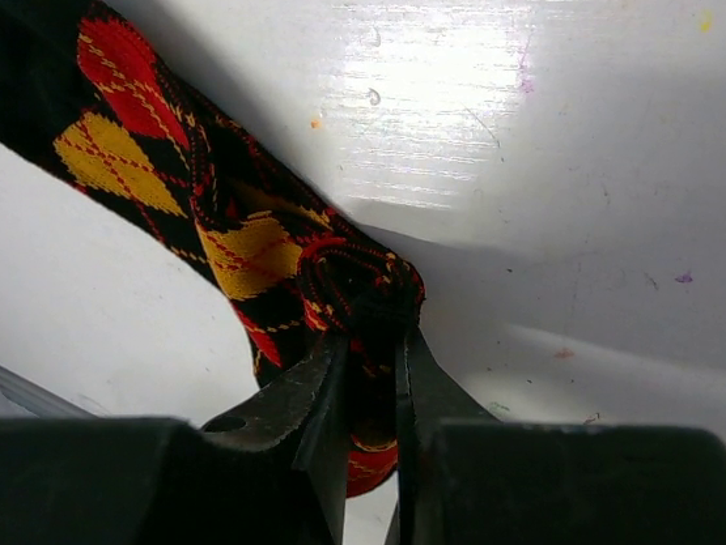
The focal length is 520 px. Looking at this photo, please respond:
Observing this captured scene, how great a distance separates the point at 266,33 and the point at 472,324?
97 mm

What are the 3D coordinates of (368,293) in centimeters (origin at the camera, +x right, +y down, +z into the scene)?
(0.2, 0.6, 13.7)

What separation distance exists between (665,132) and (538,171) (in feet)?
0.087

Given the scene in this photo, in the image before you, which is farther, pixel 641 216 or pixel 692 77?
pixel 641 216

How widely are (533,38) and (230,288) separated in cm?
10.9

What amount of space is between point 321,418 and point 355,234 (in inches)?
3.01

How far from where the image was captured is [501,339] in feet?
0.494

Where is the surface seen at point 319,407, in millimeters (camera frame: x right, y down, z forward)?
(-7, 22, 85)

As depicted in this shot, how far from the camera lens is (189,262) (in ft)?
0.626

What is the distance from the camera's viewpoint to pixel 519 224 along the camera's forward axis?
12.3 centimetres

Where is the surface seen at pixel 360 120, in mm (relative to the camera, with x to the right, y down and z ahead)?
(-1, -38, 128)

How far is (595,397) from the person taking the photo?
14.6 centimetres

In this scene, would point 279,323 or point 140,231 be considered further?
point 140,231

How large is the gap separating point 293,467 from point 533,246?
0.083 m

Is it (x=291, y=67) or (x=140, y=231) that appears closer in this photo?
(x=291, y=67)

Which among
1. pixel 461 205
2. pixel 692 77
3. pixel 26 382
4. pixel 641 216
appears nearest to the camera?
pixel 692 77

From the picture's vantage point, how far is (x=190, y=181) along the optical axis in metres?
0.153

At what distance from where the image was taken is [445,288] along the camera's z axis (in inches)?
5.89

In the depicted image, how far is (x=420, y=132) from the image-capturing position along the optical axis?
12.1 centimetres

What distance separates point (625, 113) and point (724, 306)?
0.050 metres

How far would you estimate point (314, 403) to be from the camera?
0.085 metres

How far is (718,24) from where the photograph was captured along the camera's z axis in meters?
0.079

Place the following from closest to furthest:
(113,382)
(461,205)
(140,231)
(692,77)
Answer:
(692,77)
(461,205)
(140,231)
(113,382)
